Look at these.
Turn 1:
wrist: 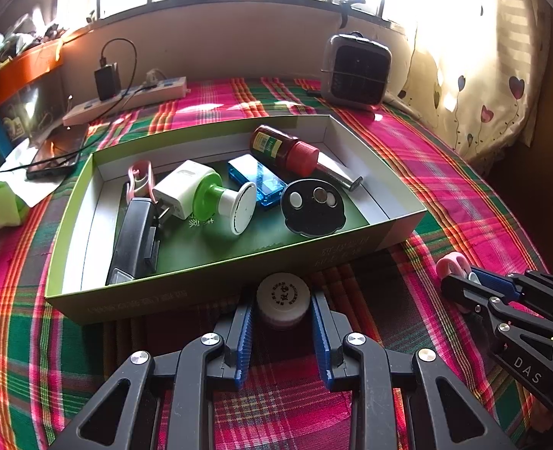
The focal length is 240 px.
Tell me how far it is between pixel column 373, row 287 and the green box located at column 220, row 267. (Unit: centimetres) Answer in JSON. {"estimate_cm": 9.7}
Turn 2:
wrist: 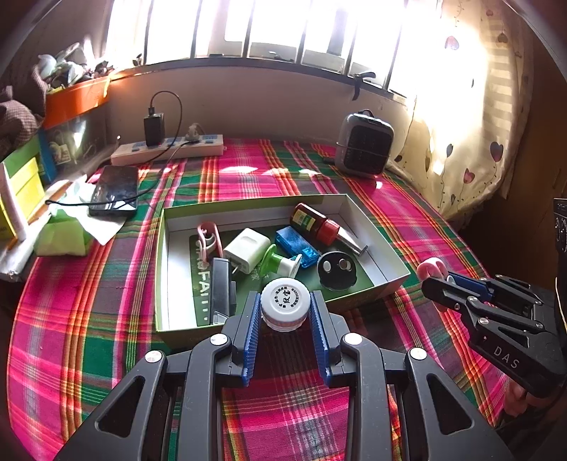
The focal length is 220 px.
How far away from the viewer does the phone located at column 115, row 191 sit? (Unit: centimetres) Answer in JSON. {"estimate_cm": 25.1}
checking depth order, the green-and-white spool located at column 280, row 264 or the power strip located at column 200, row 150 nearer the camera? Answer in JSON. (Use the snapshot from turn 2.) {"estimate": "green-and-white spool"}
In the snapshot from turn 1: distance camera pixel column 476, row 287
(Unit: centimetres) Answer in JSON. {"estimate_cm": 11.0}
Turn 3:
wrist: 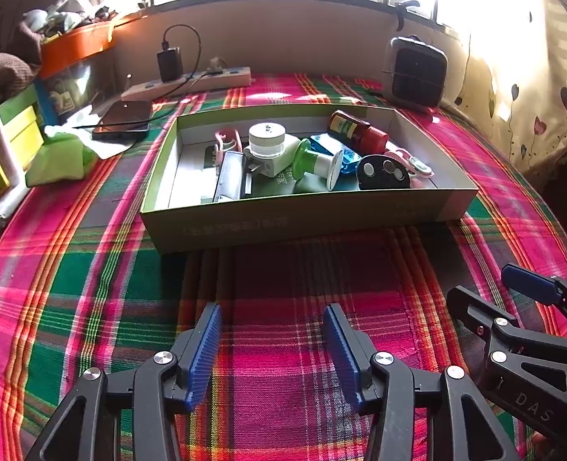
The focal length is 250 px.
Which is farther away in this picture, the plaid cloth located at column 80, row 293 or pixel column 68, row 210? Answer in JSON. {"estimate": "pixel column 68, row 210"}
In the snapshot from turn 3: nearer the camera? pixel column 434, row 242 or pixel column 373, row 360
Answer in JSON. {"estimate": "pixel column 373, row 360"}
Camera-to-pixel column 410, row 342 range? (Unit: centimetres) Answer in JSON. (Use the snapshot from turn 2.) {"estimate_cm": 18.1}
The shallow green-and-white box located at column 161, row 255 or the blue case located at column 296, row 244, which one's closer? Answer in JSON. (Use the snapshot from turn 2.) {"estimate": "shallow green-and-white box"}
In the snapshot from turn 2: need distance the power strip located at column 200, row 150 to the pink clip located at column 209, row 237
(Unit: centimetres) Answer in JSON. {"estimate_cm": 25.8}
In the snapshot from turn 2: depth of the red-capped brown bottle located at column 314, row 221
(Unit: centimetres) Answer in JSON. {"estimate_cm": 24.8}
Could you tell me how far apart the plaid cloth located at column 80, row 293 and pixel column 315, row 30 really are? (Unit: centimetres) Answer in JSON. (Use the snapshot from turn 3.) {"estimate_cm": 63.1}
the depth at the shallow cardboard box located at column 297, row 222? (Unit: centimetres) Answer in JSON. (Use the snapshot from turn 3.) {"estimate_cm": 14.6}
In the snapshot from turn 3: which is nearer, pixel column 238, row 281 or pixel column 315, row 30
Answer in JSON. {"estimate": "pixel column 238, row 281"}
